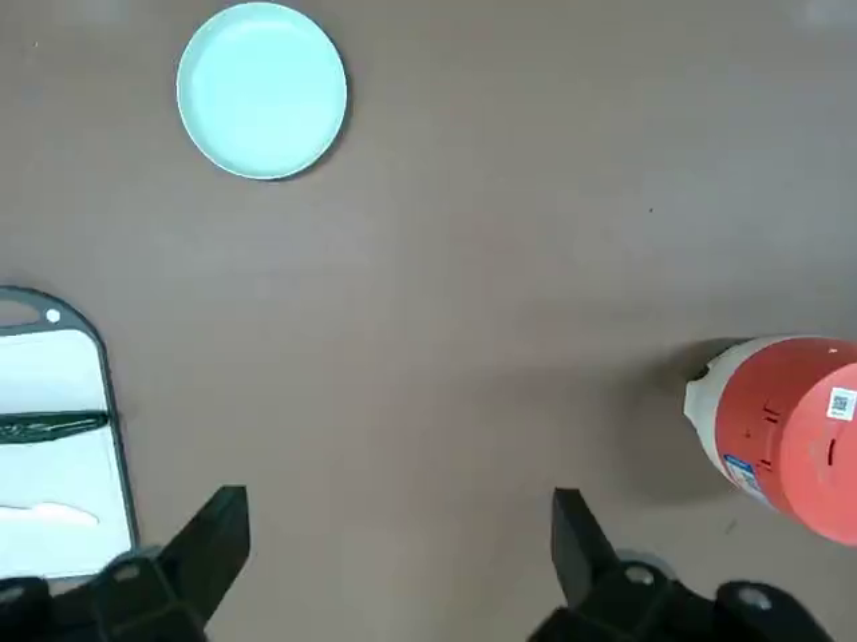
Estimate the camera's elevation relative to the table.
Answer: The lens's height over the table is 23.5 inches.
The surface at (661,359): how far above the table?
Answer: Relative to the table, the height of the surface at (661,359) is 0.0 inches.
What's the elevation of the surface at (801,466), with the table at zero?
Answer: Measured up from the table, the surface at (801,466) is at 7.0 inches.
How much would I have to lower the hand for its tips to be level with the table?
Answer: To bring its tips level with the table, the hand must descend 17.6 inches.
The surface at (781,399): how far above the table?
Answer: The surface at (781,399) is 6.3 inches above the table.
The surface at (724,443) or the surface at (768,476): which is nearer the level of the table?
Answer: Of the surface at (724,443) and the surface at (768,476), the surface at (724,443) is lower.
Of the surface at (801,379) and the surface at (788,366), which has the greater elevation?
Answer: The one that's higher is the surface at (801,379).
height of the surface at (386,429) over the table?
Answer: The surface at (386,429) is 0.0 inches above the table.
